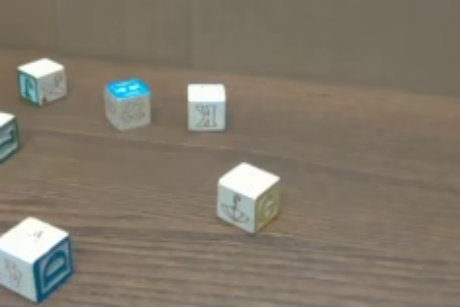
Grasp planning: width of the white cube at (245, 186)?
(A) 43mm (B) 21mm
(A)
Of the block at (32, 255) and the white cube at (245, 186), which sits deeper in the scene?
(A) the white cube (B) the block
(A)
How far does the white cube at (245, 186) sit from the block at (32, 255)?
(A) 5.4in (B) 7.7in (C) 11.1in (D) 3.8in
(A)
